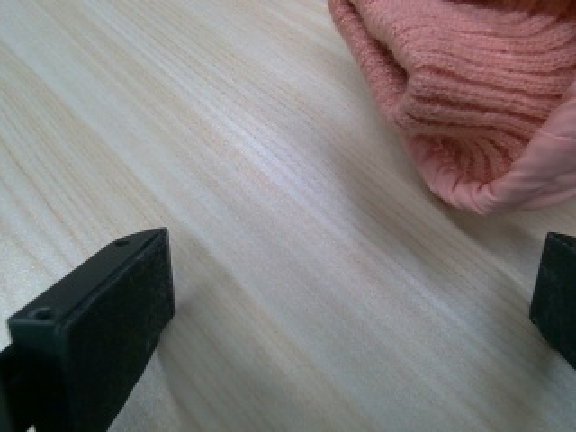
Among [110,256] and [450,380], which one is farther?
[450,380]

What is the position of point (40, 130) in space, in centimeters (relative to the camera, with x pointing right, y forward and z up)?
(-8.0, 13.1, 2.8)

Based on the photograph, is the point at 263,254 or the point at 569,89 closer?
the point at 569,89

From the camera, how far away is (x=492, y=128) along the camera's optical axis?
78 millimetres

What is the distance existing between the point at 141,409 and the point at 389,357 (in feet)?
0.19

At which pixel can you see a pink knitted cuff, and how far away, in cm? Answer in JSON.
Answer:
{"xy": [499, 99], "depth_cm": 7.3}

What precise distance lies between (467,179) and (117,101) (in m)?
0.11

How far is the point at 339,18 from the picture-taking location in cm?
9.8

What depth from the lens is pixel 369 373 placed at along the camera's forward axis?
0.300ft

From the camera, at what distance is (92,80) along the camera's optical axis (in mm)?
140

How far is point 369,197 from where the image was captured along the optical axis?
0.11 metres

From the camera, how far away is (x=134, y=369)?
69 millimetres

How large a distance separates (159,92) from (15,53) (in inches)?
2.35

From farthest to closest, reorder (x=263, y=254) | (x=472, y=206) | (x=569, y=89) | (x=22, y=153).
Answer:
(x=22, y=153)
(x=263, y=254)
(x=472, y=206)
(x=569, y=89)

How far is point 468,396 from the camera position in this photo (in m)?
0.09

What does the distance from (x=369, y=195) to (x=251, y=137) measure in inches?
1.65

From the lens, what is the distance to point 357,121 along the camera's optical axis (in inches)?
4.95

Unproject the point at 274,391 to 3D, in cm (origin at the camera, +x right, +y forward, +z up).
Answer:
(-0.3, 9.1, -4.1)
